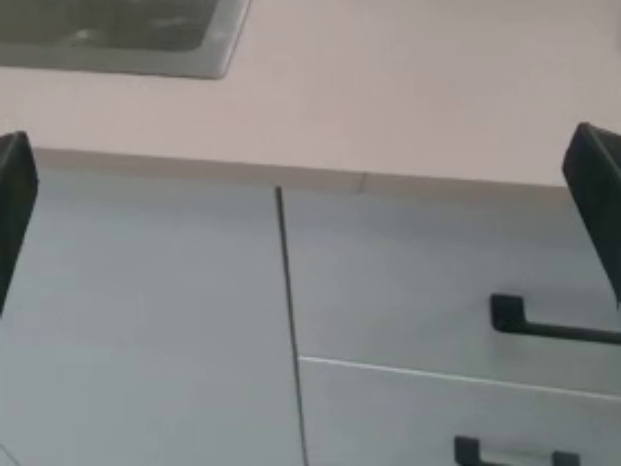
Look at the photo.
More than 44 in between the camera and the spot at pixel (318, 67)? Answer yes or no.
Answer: No.
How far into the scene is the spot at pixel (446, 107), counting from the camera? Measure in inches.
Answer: Approx. 16.9 in.
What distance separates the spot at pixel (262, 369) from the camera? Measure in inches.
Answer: Approx. 25.0 in.
